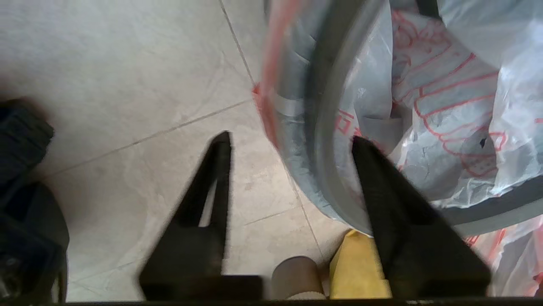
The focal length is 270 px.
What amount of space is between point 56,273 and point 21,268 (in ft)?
0.12

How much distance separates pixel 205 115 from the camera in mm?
446

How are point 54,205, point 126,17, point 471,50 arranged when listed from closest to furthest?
point 471,50 < point 126,17 < point 54,205

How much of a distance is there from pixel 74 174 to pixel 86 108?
0.14 m

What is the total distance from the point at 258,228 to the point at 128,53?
0.45 metres

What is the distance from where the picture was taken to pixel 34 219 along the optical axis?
37.7 cm

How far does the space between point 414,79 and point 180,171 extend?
41.6 cm

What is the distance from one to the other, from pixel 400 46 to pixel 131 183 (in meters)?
0.48

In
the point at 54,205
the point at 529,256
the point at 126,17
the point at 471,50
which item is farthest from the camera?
the point at 529,256

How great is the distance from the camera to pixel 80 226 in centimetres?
55.8

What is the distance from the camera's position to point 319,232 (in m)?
0.71

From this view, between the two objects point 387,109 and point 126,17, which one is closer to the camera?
point 387,109

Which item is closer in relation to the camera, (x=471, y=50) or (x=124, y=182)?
(x=471, y=50)

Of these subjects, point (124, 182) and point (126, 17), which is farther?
point (124, 182)

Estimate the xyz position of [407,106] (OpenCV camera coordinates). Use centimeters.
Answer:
(10.5, -3.6, 21.3)

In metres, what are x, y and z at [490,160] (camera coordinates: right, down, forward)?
(0.160, 0.006, 0.200)

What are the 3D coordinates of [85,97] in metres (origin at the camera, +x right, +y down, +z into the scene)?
(-0.270, -0.080, 0.394)

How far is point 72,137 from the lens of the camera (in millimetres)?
432

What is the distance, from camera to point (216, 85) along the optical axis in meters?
0.42

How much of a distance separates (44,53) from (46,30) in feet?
0.10

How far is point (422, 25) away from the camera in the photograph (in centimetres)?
23.7

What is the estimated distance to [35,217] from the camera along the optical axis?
379 mm

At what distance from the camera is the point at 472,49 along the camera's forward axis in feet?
0.66
